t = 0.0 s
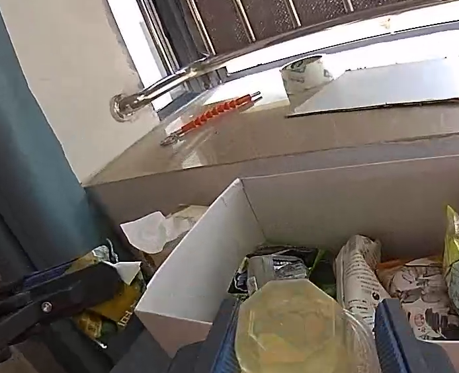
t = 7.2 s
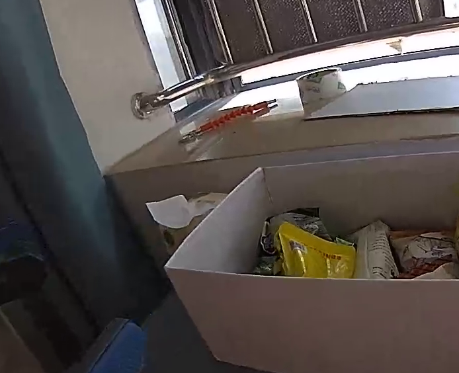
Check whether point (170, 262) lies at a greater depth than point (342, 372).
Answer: Yep
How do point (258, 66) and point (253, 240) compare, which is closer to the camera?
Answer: Point (253, 240)
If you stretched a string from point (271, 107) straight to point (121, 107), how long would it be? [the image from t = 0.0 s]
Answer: 390mm
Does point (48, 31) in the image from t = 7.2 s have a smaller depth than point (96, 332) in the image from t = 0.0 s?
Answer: Nope
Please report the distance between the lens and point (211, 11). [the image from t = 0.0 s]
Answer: 951mm
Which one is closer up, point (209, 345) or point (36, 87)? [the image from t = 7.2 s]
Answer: Point (209, 345)
